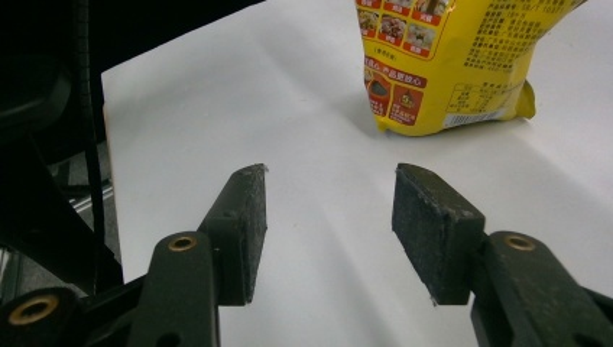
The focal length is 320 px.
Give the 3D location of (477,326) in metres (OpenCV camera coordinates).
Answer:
(0.037, 0.033, 0.067)

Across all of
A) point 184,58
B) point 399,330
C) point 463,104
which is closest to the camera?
point 399,330

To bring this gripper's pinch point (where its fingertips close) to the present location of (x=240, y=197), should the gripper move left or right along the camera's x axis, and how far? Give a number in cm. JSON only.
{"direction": "left", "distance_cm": 2.6}

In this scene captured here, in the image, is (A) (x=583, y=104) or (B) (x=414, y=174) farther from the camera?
(A) (x=583, y=104)

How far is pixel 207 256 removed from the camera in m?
0.07

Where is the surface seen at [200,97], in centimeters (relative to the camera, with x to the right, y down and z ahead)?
(-9.4, -6.7, 28.0)

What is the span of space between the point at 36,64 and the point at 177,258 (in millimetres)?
264

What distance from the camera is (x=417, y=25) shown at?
0.485 feet

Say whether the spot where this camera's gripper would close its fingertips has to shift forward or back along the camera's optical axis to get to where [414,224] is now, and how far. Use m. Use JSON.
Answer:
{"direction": "back", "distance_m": 0.024}

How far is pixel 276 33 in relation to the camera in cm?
31.2

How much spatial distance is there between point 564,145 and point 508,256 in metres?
0.16

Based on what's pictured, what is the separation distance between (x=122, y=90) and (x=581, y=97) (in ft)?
1.24

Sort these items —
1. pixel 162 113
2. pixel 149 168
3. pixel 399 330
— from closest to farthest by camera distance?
1. pixel 399 330
2. pixel 149 168
3. pixel 162 113

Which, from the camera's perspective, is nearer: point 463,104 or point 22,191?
point 463,104

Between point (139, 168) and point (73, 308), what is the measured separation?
0.697 ft

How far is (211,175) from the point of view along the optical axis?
225mm

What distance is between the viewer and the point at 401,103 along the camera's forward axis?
0.18 m

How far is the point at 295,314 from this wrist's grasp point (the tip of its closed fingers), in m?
0.08

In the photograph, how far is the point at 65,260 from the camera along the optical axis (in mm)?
339

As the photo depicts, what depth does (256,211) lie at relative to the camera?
0.300ft

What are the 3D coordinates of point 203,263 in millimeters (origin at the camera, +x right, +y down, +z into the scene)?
(-21, 18, 63)

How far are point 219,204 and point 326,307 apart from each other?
0.342 feet

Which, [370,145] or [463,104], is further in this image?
[370,145]

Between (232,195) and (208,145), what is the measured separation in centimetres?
17.2

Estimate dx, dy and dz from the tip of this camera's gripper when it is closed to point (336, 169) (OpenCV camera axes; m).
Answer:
(0.011, -0.009, 0.093)

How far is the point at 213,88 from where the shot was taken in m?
0.28

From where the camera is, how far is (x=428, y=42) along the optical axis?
14.7 cm
